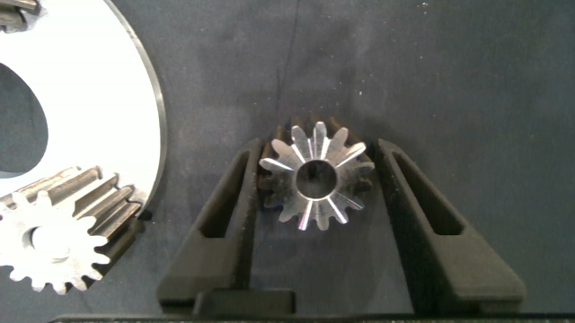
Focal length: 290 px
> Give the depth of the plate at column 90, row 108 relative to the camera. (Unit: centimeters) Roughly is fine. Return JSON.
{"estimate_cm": 11}
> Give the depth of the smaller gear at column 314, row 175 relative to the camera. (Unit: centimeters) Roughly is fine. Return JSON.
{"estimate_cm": 11}
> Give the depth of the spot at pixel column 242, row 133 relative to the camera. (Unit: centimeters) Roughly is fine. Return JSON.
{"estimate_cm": 12}
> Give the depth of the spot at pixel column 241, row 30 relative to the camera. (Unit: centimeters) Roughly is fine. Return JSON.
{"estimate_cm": 11}
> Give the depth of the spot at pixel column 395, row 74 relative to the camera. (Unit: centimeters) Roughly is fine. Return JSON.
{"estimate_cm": 12}
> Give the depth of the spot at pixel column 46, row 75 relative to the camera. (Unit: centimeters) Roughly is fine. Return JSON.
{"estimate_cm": 11}
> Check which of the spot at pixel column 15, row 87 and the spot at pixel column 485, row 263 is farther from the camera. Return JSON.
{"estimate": "spot at pixel column 15, row 87"}
